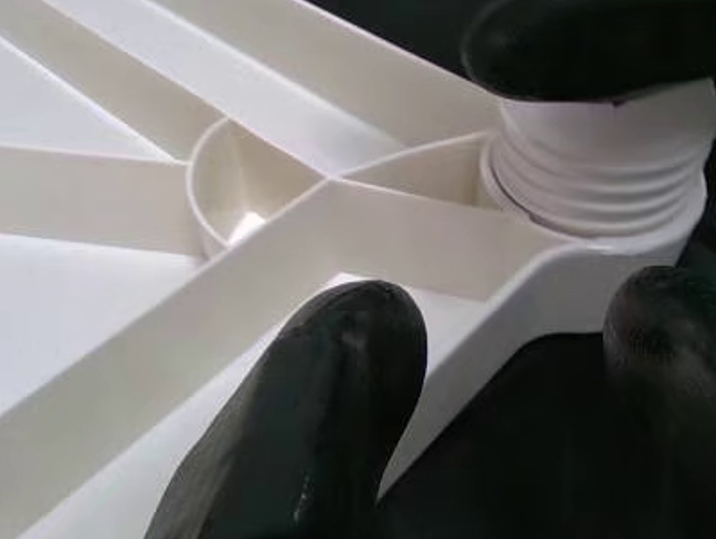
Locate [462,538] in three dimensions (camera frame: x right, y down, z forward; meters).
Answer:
(0.019, 0.050, 0.134)

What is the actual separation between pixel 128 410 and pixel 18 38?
161mm

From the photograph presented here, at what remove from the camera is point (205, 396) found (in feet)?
0.50

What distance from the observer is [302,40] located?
8.81 inches

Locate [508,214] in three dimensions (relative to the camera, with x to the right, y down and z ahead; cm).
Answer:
(3.3, -1.2, 15.7)

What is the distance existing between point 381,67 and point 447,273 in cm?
7.5

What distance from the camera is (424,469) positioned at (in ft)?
0.47

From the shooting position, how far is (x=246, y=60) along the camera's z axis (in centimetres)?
23.9

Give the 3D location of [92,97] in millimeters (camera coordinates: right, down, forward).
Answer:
(-79, -52, 230)

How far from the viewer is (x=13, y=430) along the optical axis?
0.14 m

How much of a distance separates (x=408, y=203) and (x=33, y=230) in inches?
3.69

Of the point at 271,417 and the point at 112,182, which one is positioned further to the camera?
the point at 112,182

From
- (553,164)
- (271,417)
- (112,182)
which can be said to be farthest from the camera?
(112,182)

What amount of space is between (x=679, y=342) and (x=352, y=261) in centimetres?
10.0

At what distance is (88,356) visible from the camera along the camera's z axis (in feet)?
0.48

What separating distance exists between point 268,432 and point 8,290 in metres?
0.13

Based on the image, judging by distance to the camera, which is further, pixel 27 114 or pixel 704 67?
pixel 27 114

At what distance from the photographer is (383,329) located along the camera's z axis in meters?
0.08

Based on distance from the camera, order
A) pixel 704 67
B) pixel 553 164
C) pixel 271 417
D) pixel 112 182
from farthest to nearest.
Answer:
pixel 112 182 → pixel 553 164 → pixel 704 67 → pixel 271 417

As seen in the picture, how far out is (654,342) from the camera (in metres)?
0.08

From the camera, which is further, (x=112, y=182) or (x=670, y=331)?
(x=112, y=182)

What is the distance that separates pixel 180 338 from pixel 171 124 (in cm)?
7.9

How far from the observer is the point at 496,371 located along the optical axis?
0.496 feet
